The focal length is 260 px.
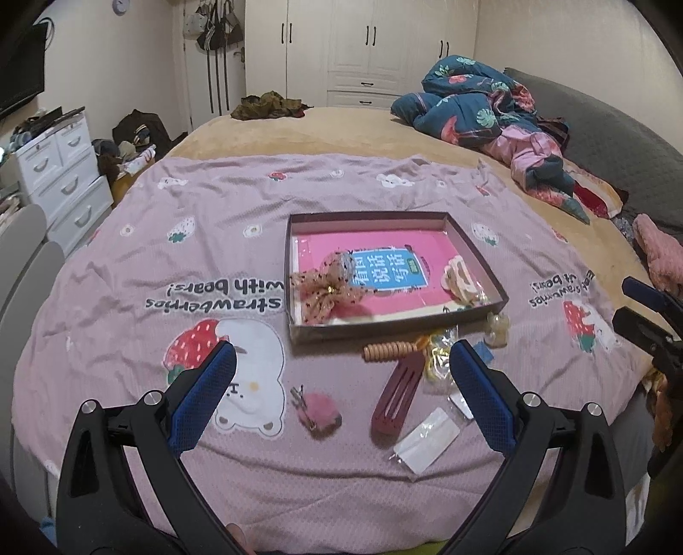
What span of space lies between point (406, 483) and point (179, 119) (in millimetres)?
3649

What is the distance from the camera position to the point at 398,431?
222mm

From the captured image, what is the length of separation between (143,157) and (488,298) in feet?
6.294

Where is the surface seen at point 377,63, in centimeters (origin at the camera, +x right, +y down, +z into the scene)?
(35.9, -205.3, 196.8)

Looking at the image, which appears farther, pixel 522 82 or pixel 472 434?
pixel 522 82

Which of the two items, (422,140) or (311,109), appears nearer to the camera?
(422,140)

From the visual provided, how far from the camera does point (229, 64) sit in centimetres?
212.0

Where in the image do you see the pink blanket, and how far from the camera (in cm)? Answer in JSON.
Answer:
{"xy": [192, 205], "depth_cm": 48.4}

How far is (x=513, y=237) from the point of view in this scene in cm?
46.9

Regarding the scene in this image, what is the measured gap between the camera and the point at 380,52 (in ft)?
6.184

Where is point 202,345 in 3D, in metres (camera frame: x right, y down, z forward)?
(-0.168, 0.089, 0.280)

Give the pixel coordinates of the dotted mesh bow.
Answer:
[329,288]

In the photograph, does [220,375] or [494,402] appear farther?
[220,375]

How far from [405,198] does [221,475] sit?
569 mm

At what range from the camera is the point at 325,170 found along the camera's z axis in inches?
24.40

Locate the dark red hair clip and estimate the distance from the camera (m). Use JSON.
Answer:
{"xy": [395, 399], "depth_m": 0.245}

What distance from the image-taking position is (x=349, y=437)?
221 mm

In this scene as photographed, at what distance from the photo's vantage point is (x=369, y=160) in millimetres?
685

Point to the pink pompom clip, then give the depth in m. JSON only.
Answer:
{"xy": [318, 412], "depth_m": 0.216}

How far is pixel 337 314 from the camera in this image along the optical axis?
335 millimetres

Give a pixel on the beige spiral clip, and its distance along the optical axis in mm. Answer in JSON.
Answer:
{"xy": [386, 352], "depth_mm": 289}

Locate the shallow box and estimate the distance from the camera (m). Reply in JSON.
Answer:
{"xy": [295, 273], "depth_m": 0.350}

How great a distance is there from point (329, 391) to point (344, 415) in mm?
31
